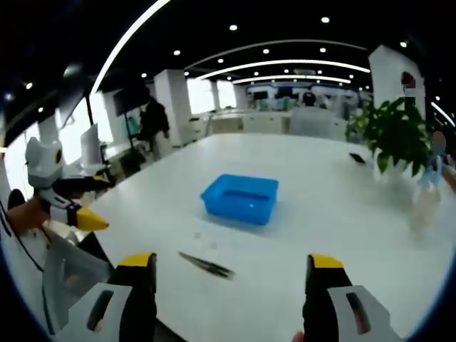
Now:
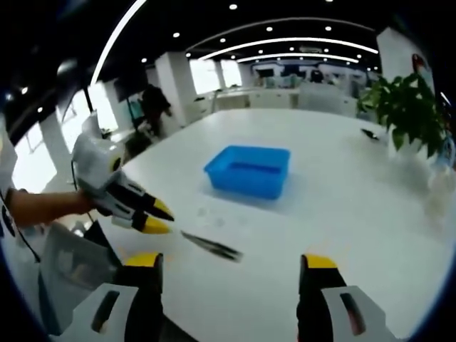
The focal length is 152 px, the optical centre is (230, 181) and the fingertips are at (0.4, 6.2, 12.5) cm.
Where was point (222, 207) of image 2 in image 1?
[216, 232]
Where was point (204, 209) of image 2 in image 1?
[199, 233]
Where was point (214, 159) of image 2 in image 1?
[209, 187]
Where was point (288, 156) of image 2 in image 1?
[277, 185]
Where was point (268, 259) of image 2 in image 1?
[258, 277]
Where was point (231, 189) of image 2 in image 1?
[225, 215]
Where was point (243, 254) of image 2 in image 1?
[235, 272]
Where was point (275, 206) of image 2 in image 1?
[264, 231]
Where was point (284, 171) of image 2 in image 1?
[273, 199]
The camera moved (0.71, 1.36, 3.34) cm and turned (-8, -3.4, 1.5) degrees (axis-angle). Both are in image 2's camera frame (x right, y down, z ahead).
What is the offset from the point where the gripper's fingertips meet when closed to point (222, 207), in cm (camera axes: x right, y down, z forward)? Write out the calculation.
In image 1: (216, 232)
Lens distortion: small
Corrected for the turn = (216, 232) rotated by (8, 3.4, -1.5) degrees = (226, 209)
Disparity in x = 226 - 222 = 4 px, too small to triangulate
Depth: about 30.1 cm
Right of the camera: about -1.5 cm
Down from the camera: about 5.4 cm
Offset = (right, down, depth) - fingertips = (-1.5, 5.4, 30.1) - (0.4, 6.2, 12.5) = (-1.9, -0.8, 17.6) cm
If I closed now, would that point be between the fingertips? no
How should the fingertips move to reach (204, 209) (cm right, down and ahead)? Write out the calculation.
In image 1: (199, 233)
Lens distortion: small
Corrected for the turn = (199, 233) rotated by (8, 3.4, -1.5) degrees = (210, 210)
Disparity in x = 210 - 204 = 6 px, too small to triangulate
Depth: about 30.5 cm
Right of the camera: about -5.3 cm
Down from the camera: about 5.9 cm
Offset = (right, down, depth) - fingertips = (-5.3, 5.9, 30.5) - (0.4, 6.2, 12.5) = (-5.7, -0.3, 18.0) cm
If I closed now, would that point be between the fingertips? no
